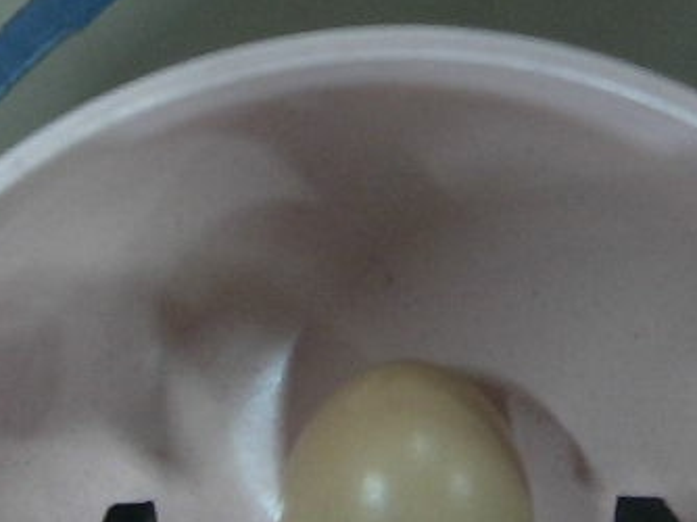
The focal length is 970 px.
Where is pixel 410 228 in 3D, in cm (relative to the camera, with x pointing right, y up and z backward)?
(1.0, 0.5, -16.3)

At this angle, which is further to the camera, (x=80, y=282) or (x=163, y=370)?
(x=163, y=370)

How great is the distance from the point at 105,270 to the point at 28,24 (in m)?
0.05

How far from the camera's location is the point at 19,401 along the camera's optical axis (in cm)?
14.5

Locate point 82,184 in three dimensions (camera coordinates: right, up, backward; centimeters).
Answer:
(-3.2, 0.9, -11.3)

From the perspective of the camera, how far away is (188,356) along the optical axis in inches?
6.61

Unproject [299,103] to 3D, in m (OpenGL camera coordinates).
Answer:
(-0.006, 0.019, -0.117)

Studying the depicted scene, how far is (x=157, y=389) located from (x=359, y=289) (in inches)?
1.53

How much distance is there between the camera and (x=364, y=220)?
0.16 m

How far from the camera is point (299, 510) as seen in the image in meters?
0.17

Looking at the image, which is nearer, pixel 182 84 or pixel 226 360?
pixel 182 84

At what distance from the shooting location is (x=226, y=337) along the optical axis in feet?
0.55

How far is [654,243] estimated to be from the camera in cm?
14.2

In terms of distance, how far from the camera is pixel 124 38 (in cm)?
16.8

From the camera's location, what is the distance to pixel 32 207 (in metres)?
0.11

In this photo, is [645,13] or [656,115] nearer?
[656,115]

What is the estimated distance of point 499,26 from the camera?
171 mm

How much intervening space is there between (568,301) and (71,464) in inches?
3.41

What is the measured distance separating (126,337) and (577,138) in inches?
3.12

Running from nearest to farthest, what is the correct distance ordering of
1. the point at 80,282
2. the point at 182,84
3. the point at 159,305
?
the point at 182,84 → the point at 80,282 → the point at 159,305

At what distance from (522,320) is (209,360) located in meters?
0.06

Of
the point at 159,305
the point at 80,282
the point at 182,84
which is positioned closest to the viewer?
the point at 182,84

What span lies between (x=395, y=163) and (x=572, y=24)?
51mm
